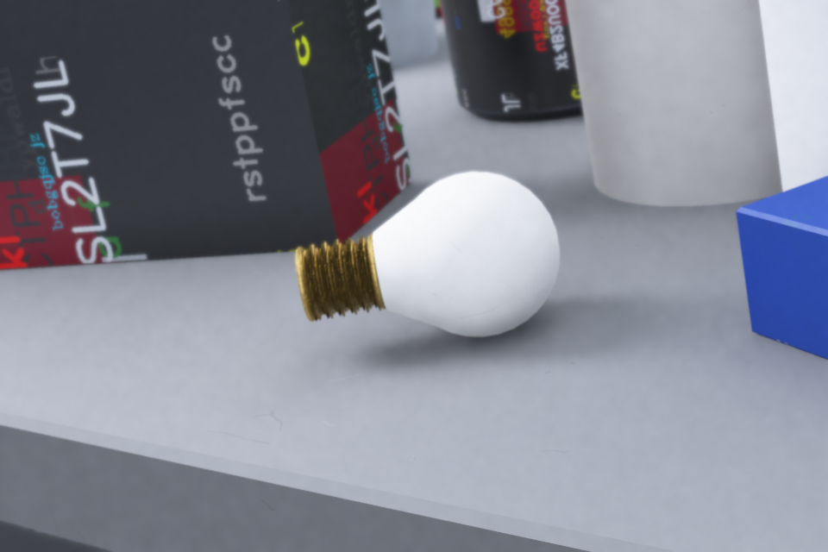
The point at column 566, row 31 further away than the bulb at column 443, row 260?
Answer:
yes
What's the straight distance from the point at column 437, row 57 over to the bulb at column 443, row 260? I need it in m. Round it.
Answer:
0.32 m
how far is it the point at column 228, row 474 to the point at column 566, row 31
I need it in m. Round it.
Answer:
0.23 m
Compute the norm of the vector from the point at column 250, row 358 to the point at column 561, row 34. I need it in m. Round it.
Answer:
0.18 m
depth of the point at column 93, row 5
I need it in m. Round it.
Answer:
0.45 m
If I'm looking through this camera, how far away is the point at column 228, row 474? I need it in m. Round it.
Answer:
0.33 m
what depth is the point at column 366, row 95 at
I need it in m. Round it.
Answer:
0.47 m
So how far away from us is the point at column 250, row 358 in this picture? I need it in m. Round it.
Answer:
0.38 m
